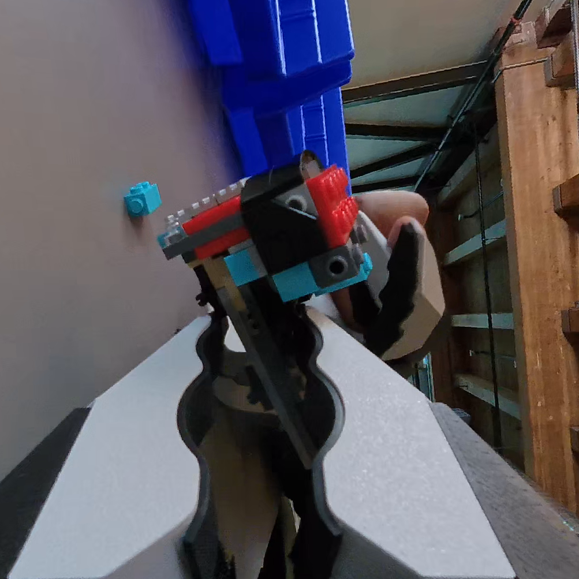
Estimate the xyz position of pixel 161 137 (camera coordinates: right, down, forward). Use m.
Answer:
(-0.062, -0.069, 0.233)

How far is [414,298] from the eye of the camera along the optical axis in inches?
6.80

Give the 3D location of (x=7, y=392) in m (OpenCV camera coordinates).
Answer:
(-0.062, 0.023, 0.096)

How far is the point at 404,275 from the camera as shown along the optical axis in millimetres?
168

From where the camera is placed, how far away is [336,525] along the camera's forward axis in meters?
0.066

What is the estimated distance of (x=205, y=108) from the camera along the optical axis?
0.332 meters

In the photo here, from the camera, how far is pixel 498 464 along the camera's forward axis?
0.258ft

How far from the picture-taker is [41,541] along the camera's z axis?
61mm

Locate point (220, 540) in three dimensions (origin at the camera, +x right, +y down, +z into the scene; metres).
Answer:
(-0.036, 0.132, 0.223)

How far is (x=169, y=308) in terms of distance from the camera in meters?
0.204

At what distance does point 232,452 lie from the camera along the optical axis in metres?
0.272

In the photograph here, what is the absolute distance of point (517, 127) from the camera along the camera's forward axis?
5.117m
